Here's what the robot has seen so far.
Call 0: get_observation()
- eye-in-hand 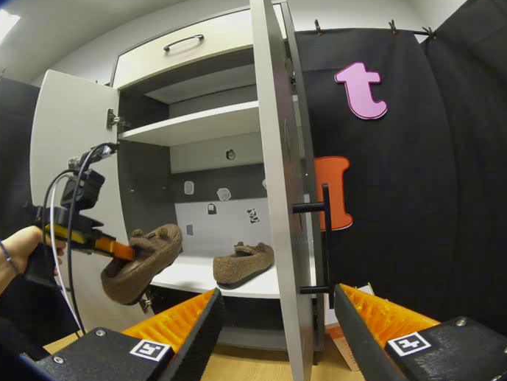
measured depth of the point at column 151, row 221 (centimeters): 70.9
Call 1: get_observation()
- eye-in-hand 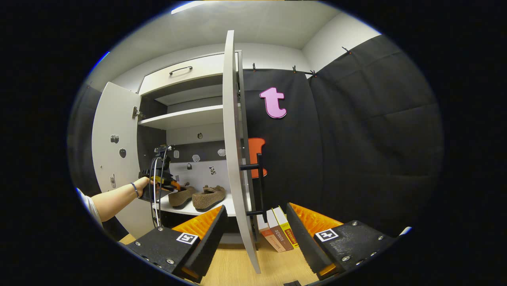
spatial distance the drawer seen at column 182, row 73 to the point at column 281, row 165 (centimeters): 83.5
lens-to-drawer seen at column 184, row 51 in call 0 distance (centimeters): 48.7
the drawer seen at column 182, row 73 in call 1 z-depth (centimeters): 40.9
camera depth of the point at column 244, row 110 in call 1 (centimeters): 40.7
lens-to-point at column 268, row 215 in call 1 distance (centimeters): 48.5
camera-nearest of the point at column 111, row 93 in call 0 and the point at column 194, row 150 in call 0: point at column 111, row 93 in call 0
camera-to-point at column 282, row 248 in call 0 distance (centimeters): 18.6
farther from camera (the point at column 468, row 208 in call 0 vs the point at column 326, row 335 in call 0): point at column 468, row 208 in call 0
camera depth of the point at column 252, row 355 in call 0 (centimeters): 62.7
